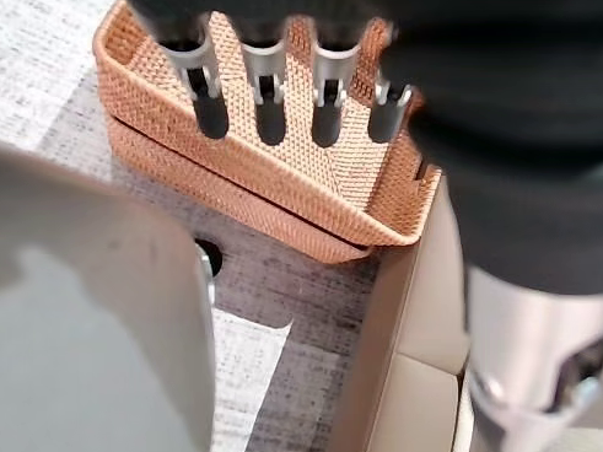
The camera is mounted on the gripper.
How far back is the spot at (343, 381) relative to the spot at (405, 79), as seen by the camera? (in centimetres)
55.7

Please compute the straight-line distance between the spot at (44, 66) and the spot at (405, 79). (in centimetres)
70.7

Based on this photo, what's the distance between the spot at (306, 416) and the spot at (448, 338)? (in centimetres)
29.6

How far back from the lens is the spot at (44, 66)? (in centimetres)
60.8

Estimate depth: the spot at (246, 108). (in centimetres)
55.3

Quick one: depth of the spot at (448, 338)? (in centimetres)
42.0

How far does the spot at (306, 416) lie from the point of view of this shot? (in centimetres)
59.3

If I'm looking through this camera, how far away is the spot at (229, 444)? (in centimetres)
55.2

